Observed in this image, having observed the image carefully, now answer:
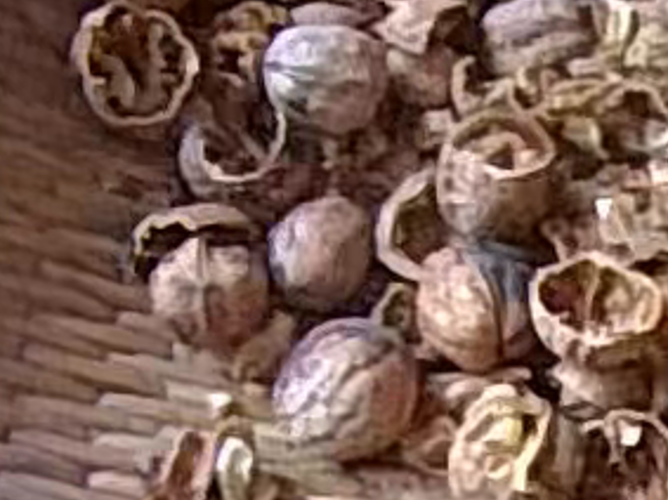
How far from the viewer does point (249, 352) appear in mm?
384

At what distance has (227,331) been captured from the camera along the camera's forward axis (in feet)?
1.240

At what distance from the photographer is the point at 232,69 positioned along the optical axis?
41.1cm

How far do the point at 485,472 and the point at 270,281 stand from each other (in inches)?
3.09

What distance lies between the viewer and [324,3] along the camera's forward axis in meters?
0.420

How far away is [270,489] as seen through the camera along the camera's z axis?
0.372 m

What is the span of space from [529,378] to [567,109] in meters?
0.071

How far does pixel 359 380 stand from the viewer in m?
0.357

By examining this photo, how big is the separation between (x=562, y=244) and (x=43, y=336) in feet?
0.447

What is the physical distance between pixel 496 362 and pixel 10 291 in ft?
0.417

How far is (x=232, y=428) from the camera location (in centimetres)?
37.2

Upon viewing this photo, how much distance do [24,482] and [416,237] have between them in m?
0.118

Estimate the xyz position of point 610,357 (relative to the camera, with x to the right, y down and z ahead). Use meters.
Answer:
(0.065, 0.025, 0.352)

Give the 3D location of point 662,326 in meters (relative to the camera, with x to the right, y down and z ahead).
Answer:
(0.079, 0.019, 0.363)

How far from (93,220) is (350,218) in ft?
0.236

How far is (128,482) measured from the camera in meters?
0.385

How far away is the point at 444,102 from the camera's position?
0.409 m

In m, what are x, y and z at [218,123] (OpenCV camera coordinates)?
(-0.031, -0.034, 0.411)
